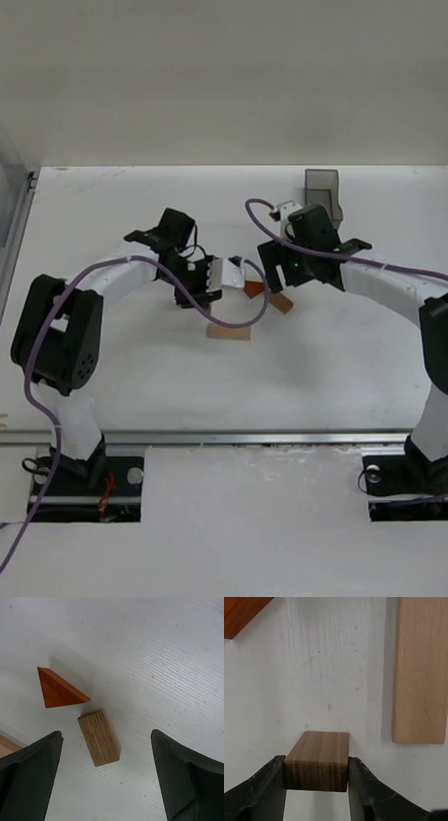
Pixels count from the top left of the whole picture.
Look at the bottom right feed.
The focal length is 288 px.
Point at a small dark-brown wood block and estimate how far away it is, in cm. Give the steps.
Pixel: (317, 761)
Edge pixels: (285, 759), (347, 762)
Span in the image = sqrt((347 - 285)^2 + (762 - 759)^2) = 62 px
Physical span ≈ 3.0 cm
Depth = focal length * physical span / span in the image = 288 * 3.0 / 62 = 13.9 cm
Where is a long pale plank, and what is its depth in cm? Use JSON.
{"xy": [427, 661], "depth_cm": 15.4}
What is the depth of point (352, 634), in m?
0.170
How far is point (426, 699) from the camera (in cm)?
15.9
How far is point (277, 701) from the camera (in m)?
0.187
